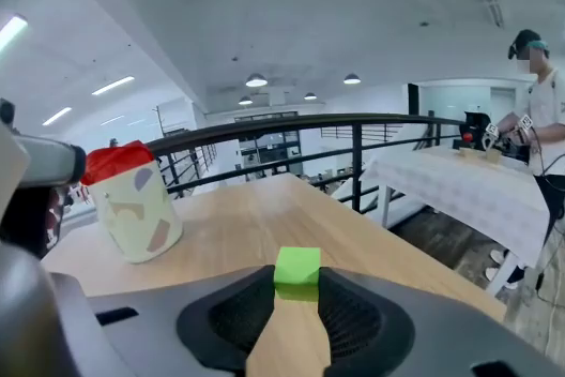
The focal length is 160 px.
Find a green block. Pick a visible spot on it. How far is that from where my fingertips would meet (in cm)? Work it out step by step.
Where the fingertips would meet: at (287, 266), depth ≈ 10.7 cm
Green block: at (299, 272), depth ≈ 9.5 cm
Forward = object depth - fingertip depth = 9.5 - 10.7 = -1.2 cm
Right of the fingertips ≈ 0.8 cm
Down from the fingertips ≈ -0.1 cm
Total distance = √(forward² + right² + down²) = √((-1.2)² + 0.8² + (-0.1)²) = 1.4 cm
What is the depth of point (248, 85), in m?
3.452
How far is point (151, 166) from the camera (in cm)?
28.4
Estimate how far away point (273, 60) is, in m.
3.957
